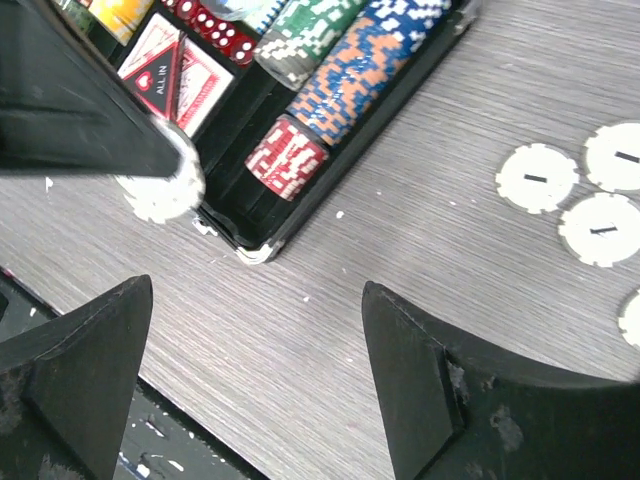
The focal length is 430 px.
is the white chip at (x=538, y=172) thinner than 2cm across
no

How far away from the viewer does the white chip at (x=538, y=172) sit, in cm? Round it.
24cm

